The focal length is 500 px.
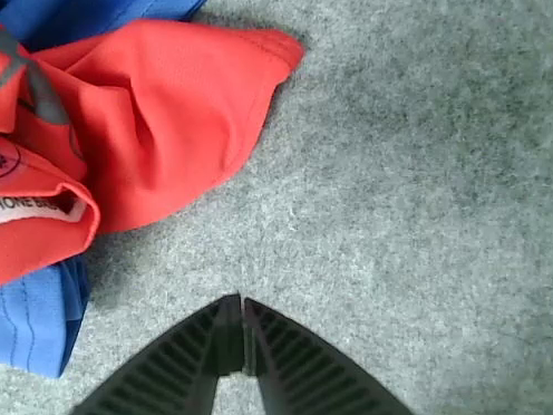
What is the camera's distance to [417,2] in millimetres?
183

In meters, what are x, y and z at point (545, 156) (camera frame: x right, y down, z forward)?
(0.099, -0.019, 0.187)

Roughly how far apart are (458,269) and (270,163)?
0.084m

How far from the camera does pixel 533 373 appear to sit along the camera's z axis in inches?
7.91

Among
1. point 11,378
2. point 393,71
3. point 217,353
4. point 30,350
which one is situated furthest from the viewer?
point 11,378

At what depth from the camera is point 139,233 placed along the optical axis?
0.678 ft

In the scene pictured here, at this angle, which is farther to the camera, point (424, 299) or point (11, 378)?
point (11, 378)

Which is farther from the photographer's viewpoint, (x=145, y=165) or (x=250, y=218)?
(x=250, y=218)

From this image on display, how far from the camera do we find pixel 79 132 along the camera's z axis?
0.565ft

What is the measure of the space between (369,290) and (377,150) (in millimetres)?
56

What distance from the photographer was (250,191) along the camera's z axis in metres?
0.200

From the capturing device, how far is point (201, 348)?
0.109 meters

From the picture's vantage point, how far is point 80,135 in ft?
0.567

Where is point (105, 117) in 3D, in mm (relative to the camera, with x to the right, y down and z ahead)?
(-57, -30, 169)

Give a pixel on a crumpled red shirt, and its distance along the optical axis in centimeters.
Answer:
(174, 121), 17.6 centimeters

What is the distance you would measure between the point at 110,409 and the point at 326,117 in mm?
135

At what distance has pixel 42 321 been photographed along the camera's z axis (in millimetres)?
154

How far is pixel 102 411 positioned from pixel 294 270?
12.2 cm
